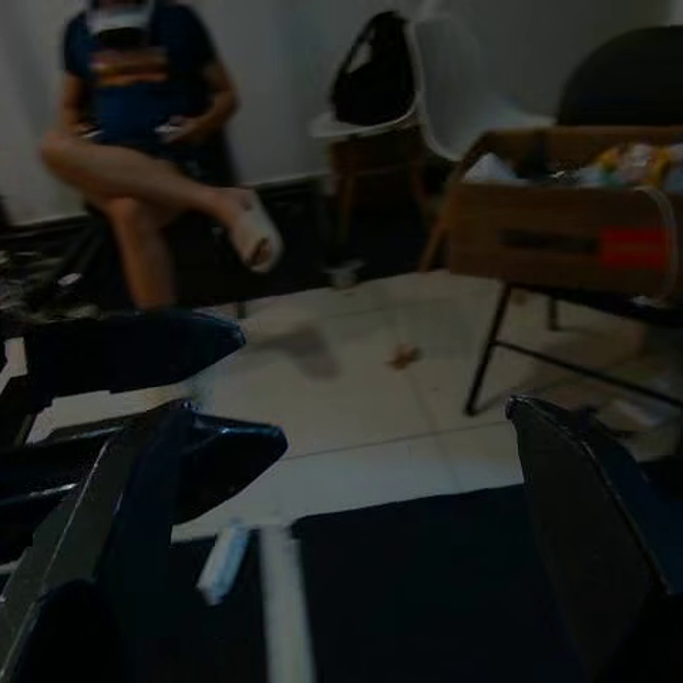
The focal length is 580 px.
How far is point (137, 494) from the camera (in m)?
0.08
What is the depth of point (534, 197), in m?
0.88
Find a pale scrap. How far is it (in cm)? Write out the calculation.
Location: (224, 562)
Endpoints: (206, 601), (241, 525)
Span in the image = sqrt((241 - 206)^2 + (601 - 525)^2) = 84 px
Real span: about 14.3 cm
Depth = focal length * real span / span in the image = 580 * 14.3 / 84 = 98.7 cm
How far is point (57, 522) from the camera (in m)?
0.07
